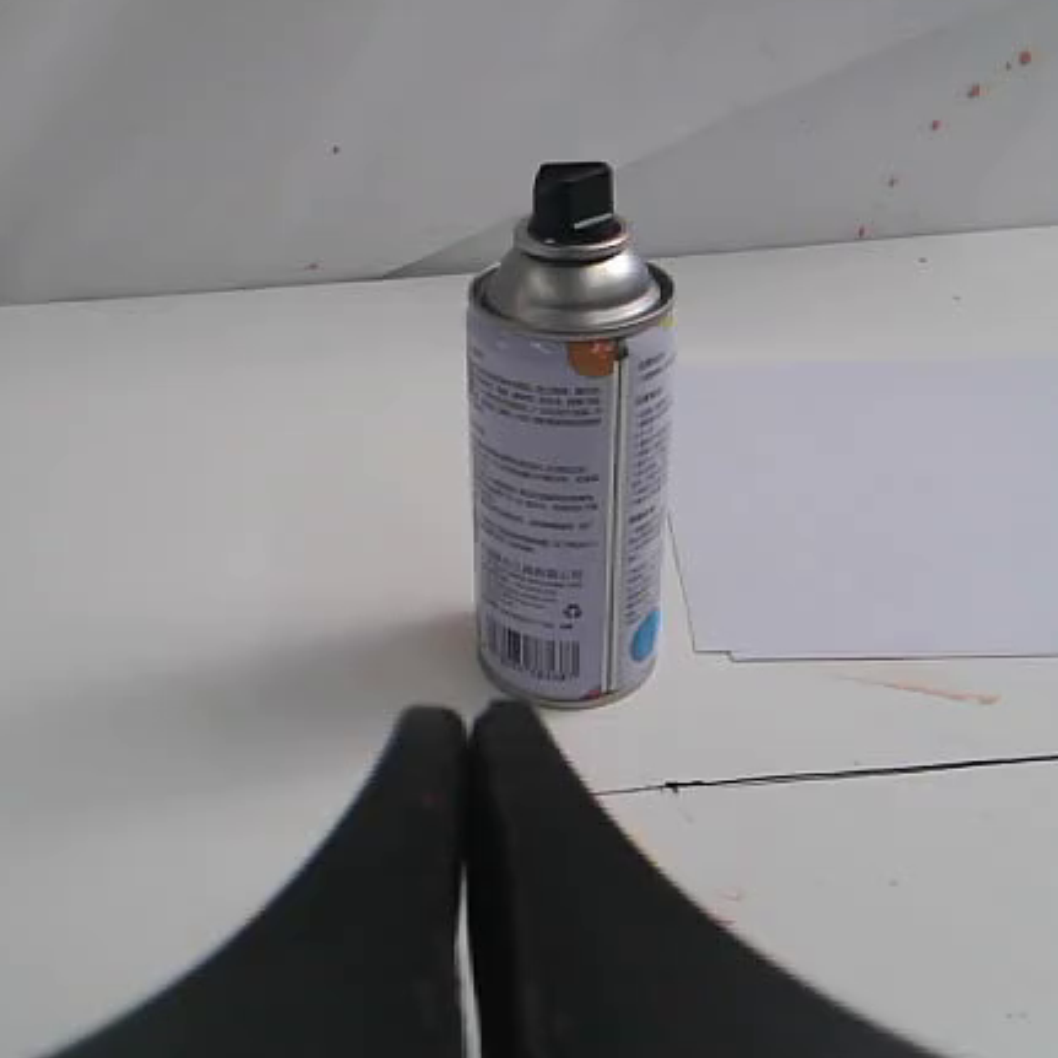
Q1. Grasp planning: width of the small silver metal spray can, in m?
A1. approximately 0.06 m

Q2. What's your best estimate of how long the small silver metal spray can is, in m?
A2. approximately 0.17 m

